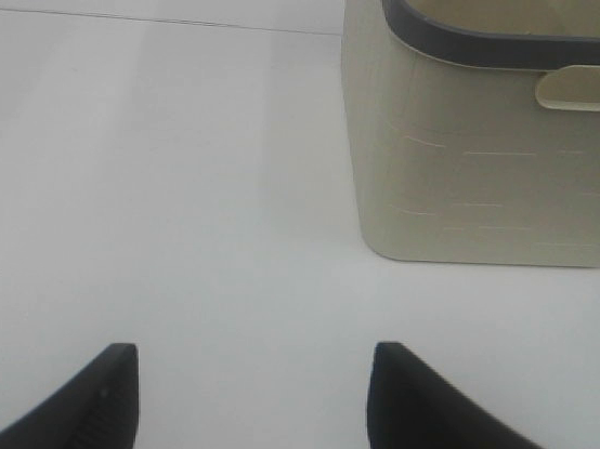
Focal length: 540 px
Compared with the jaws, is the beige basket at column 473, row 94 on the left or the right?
In the photo, the beige basket at column 473, row 94 is found to the right of the gripper.
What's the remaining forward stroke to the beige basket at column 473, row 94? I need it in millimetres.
Depth-wise, along the approach, the beige basket at column 473, row 94 lies in front of the fingers by 226 mm.
